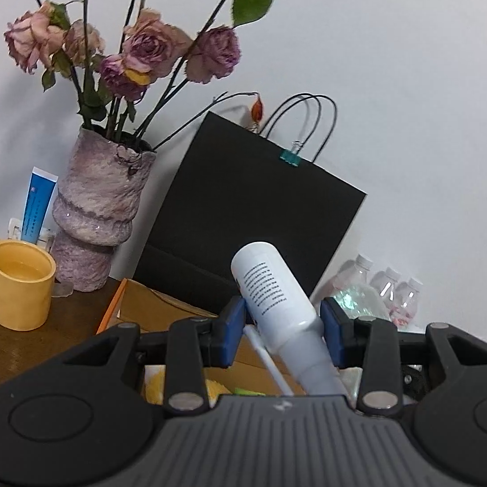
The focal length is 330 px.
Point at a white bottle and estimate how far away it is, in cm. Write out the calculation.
Pixel: (272, 290)
Edges: (260, 337), (314, 309)
Apparent size = √((314 − 260)² + (337 − 309)²) = 61 px
Actual size ≈ 2.6 cm
Depth = focal length × actual size ÷ apparent size = 330 × 2.6 ÷ 61 = 14.1 cm
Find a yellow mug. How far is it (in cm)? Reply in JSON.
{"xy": [18, 286], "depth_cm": 27.4}
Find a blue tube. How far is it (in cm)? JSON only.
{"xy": [38, 204], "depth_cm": 40.0}
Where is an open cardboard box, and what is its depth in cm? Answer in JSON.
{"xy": [154, 315], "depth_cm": 43.9}
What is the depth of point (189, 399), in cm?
6.0
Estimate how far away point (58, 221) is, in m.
0.388
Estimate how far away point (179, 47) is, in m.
0.309
